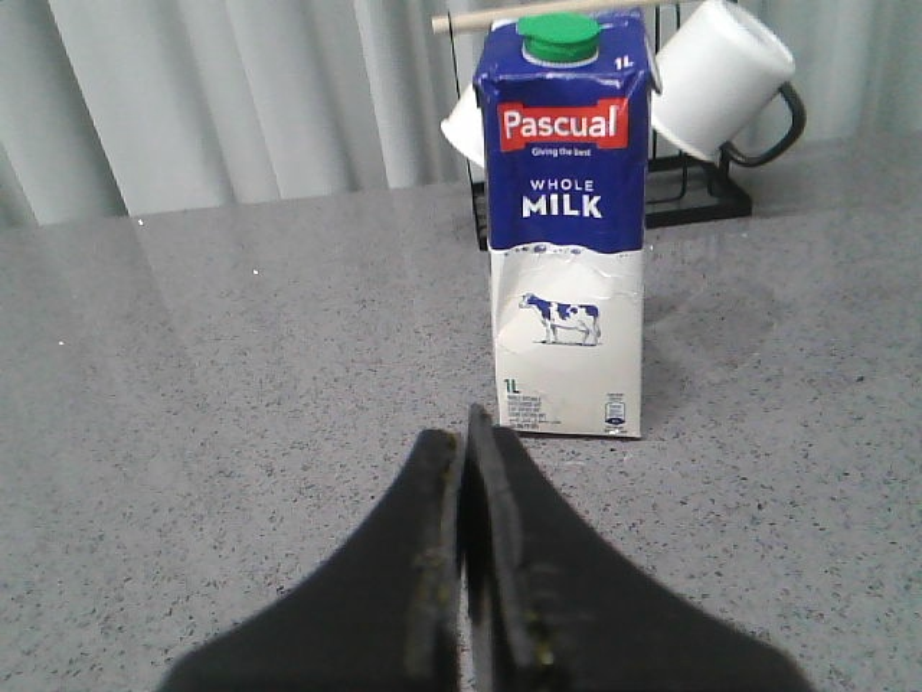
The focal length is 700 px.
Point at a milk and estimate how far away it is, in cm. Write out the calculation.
Position in the image: (565, 126)
Endpoints: (490, 224), (643, 224)
Span in pixels = 643 − 490 = 153 px
Actual span ≈ 6.7 cm
Depth = focal length × actual span ÷ span in pixels = 700 × 6.7 ÷ 153 = 30.7 cm
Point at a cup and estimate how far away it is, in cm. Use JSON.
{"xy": [725, 65], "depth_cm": 49.0}
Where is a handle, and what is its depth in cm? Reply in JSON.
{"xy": [798, 114], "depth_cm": 50.7}
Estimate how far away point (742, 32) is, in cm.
47.8
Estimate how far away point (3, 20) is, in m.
0.69
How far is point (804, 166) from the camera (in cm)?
65.0
